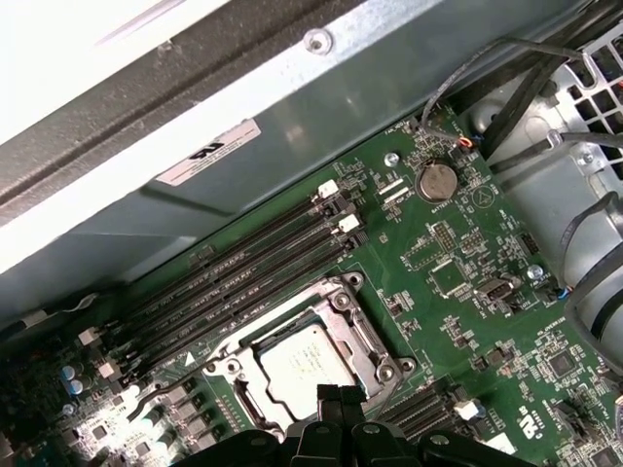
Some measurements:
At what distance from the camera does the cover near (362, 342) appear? 20.8 cm.
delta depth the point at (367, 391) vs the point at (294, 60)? 14.2 cm.
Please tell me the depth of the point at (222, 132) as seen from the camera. 6.7 cm.
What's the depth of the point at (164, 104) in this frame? 6.6 cm.
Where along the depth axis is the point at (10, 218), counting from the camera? 6.6 cm.
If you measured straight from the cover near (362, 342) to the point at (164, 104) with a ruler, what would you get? 17.1 cm.
